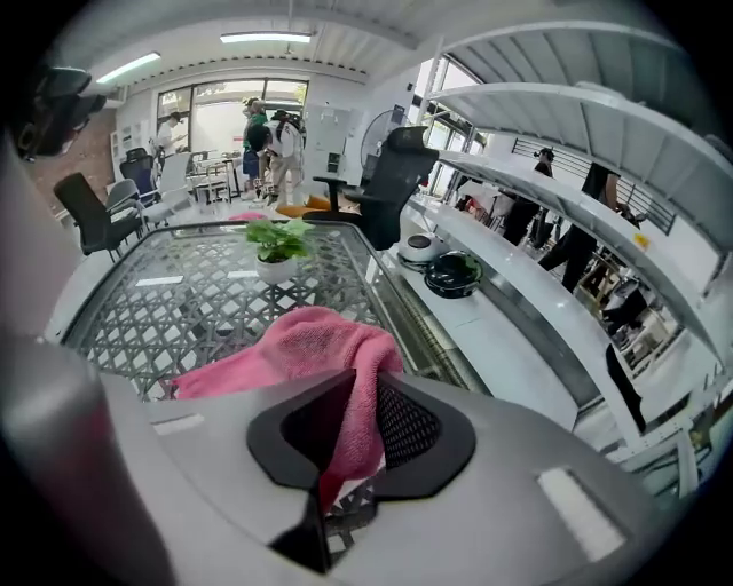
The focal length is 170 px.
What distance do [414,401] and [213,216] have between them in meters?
3.063

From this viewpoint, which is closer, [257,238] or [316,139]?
[257,238]

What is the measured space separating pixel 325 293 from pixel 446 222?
927 millimetres

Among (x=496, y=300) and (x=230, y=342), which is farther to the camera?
(x=496, y=300)

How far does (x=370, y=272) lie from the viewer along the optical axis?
338 millimetres

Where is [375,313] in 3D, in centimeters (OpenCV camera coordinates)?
(1.3, 4.2, 26.0)

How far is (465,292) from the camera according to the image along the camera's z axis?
3.686 ft

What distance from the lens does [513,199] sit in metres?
1.720

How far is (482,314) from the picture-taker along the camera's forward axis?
1.048 m

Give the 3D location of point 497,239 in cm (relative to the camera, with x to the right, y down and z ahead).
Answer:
(87.0, -30.6, 96.1)

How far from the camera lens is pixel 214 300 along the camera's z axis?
0.210 meters

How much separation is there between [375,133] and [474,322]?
174.96 inches

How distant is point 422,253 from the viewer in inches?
48.86

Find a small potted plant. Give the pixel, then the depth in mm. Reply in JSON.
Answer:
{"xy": [276, 246], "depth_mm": 209}

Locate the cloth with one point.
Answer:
(302,343)

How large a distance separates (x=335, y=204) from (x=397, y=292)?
114.3cm

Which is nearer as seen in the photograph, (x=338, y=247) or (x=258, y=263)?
(x=258, y=263)

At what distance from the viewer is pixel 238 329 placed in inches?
7.44

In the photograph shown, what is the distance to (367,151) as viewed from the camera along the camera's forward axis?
3327 mm
